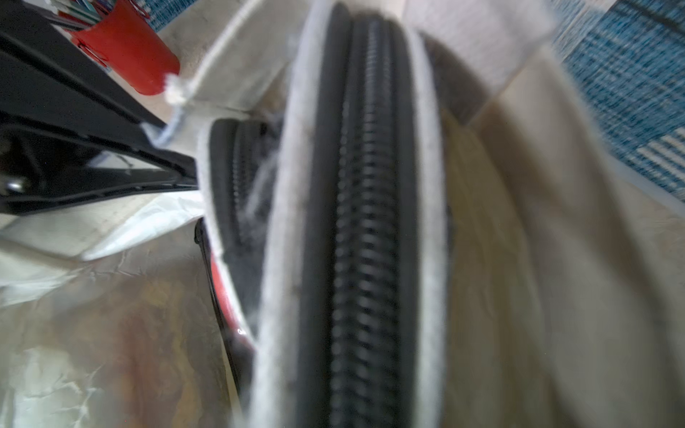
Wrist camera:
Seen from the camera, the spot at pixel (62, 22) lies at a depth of 31.5 cm.
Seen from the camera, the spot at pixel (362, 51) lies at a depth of 6.1 cm.
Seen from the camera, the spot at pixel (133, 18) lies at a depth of 34.8 cm.
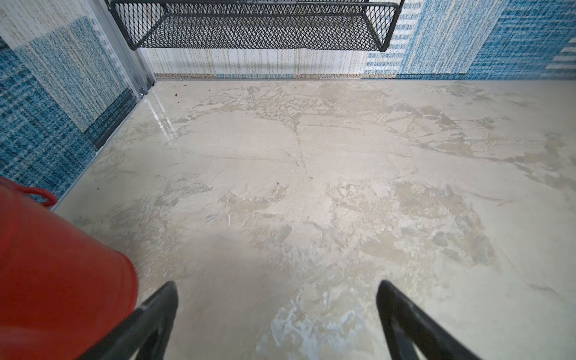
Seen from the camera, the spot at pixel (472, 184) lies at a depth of 21.4 cm.
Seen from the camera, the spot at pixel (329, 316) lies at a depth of 14.7 cm.
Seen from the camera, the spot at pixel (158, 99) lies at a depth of 34.0 cm.
